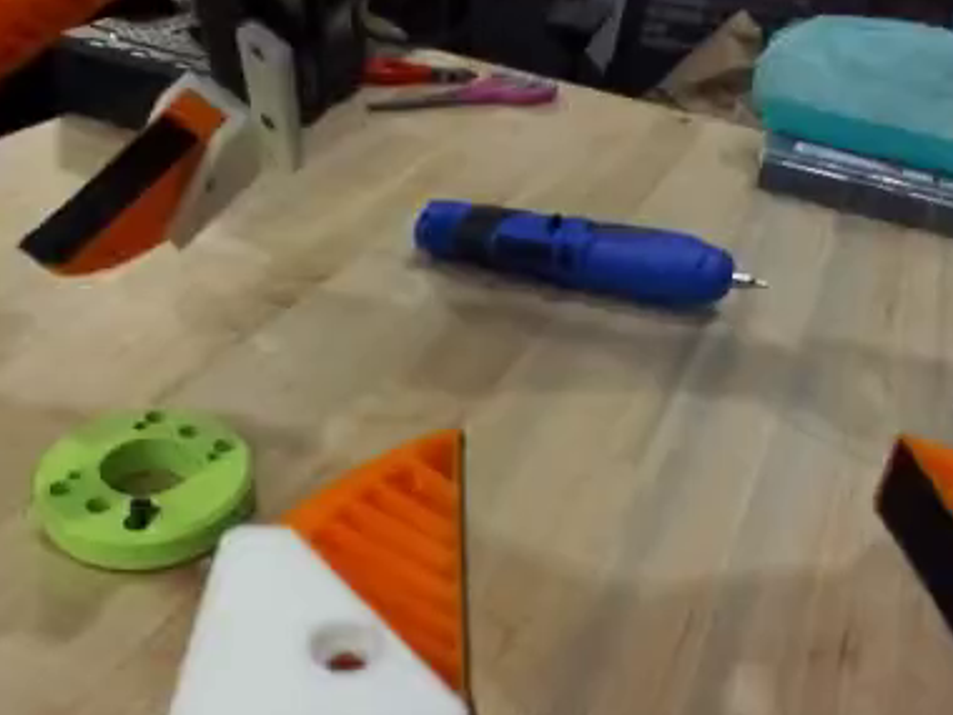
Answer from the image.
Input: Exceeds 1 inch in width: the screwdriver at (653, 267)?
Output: yep
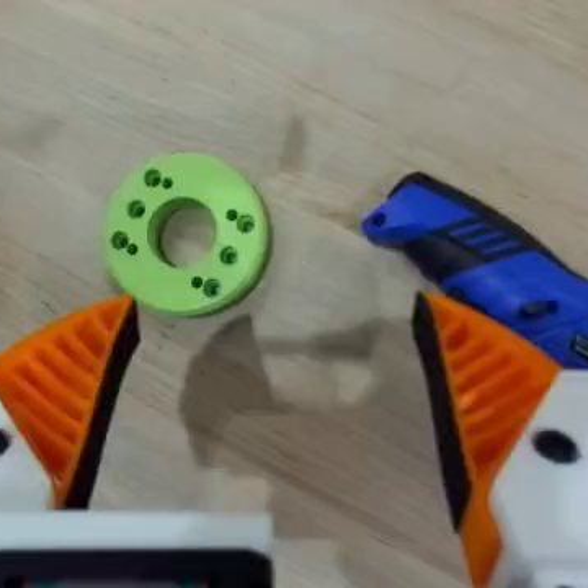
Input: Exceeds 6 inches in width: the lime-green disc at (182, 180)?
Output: nope
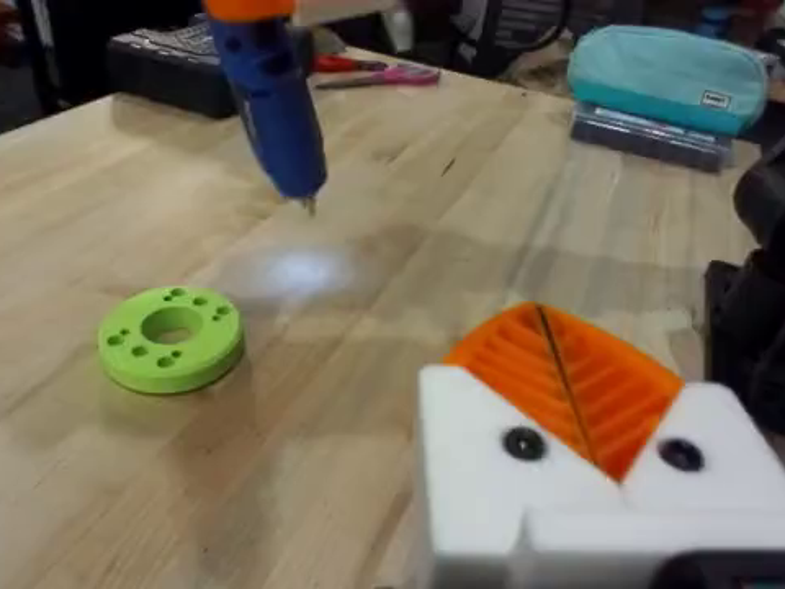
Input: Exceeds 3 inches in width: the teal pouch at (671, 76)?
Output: yep
